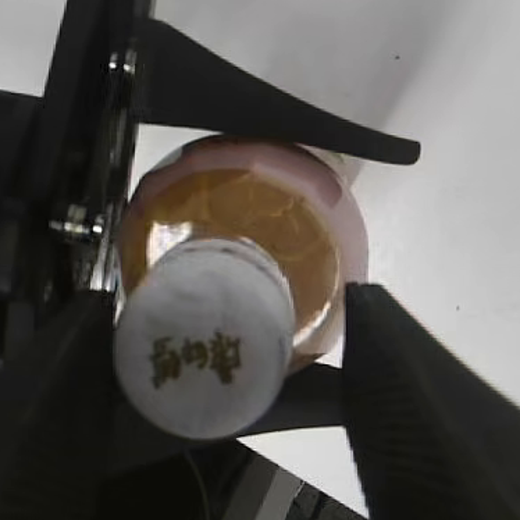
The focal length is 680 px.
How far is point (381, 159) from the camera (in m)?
0.165
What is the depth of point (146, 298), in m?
0.110
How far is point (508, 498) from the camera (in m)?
0.062
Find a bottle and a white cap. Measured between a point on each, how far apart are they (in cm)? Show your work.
Bottle: pixel (210, 358), depth ≈ 10.8 cm
White cap: pixel (207, 324), depth ≈ 10.7 cm
Difference in the image plane ≈ 0.5 cm
Depth difference = 10.8 - 10.7 = 0.1 cm
Total distance = √(difference in the image plane² + depth difference²) = √(0.5² + 0.1²) = 0.5 cm
